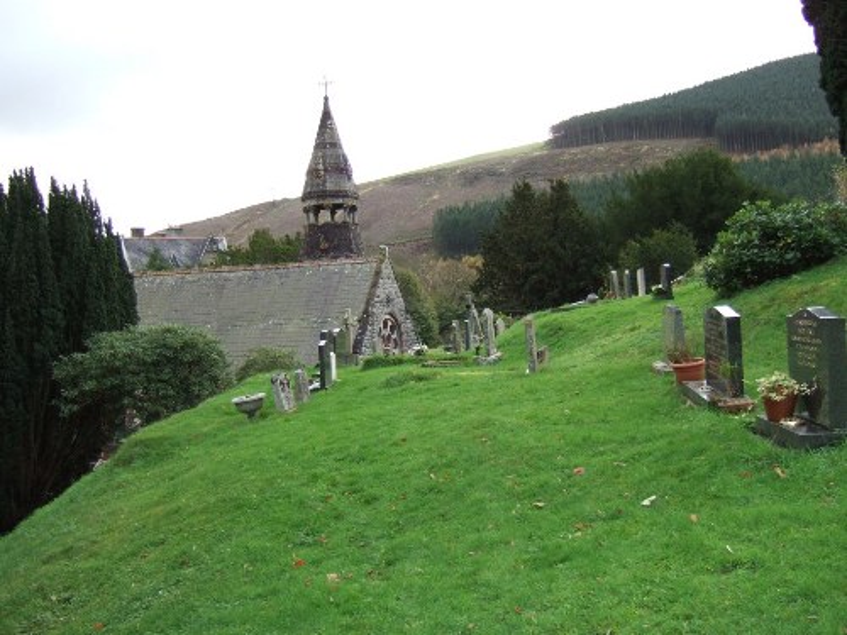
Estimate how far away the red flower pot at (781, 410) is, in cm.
847.7
